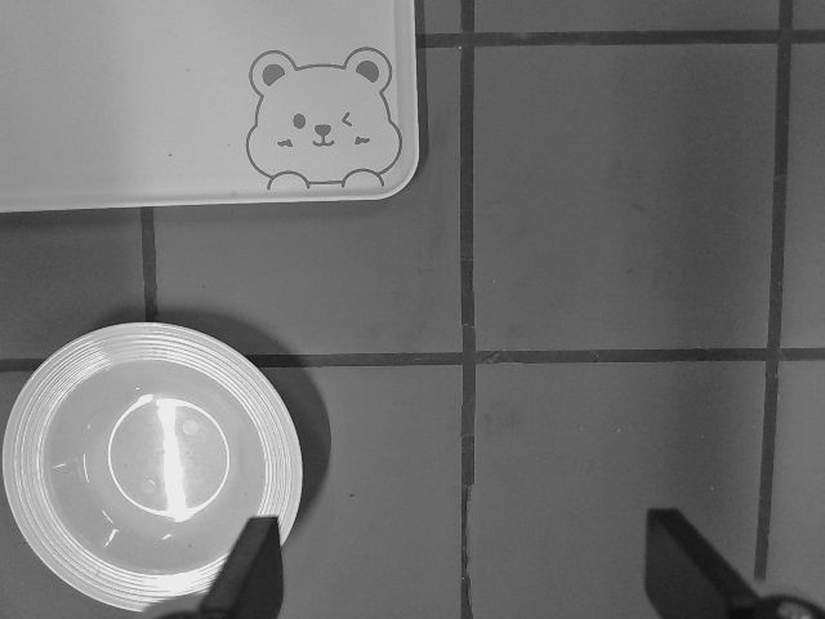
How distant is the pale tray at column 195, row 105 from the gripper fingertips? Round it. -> 0.39 metres
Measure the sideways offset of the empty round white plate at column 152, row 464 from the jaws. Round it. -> 0.22 metres to the left
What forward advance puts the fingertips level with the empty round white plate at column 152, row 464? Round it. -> 0.30 metres
